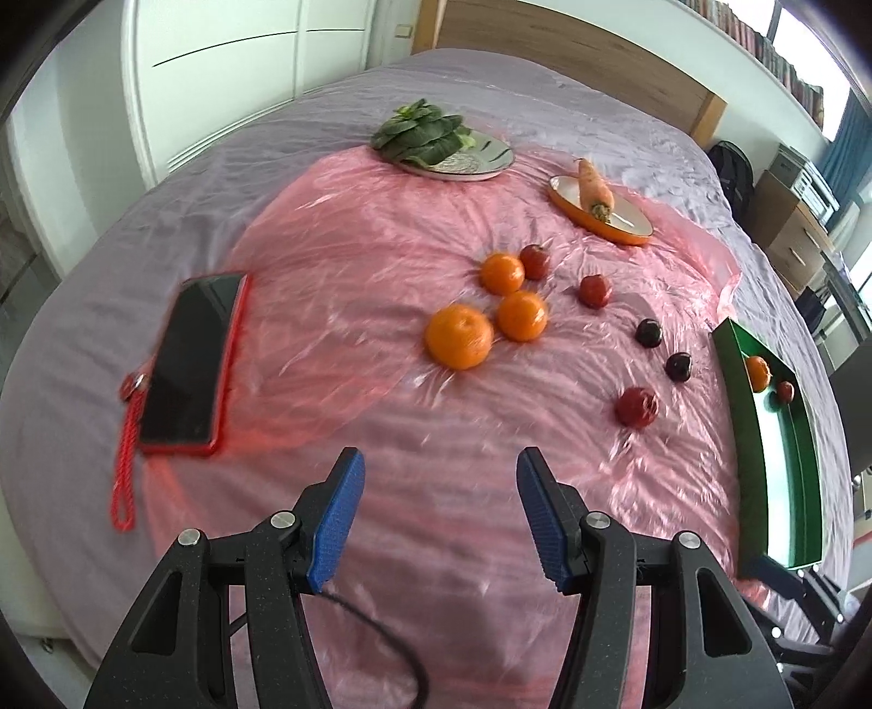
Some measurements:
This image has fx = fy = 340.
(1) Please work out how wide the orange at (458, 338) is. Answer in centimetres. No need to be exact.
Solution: Maybe 5 centimetres.
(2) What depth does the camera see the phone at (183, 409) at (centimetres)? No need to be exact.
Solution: 18 centimetres or so.
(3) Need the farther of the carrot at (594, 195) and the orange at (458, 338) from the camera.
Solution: The more distant is the carrot.
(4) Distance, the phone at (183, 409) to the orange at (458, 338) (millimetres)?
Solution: They're about 199 millimetres apart.
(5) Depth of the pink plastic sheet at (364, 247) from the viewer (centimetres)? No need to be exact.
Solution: That's 27 centimetres.
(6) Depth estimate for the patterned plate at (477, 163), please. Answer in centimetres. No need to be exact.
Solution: The depth is 42 centimetres.
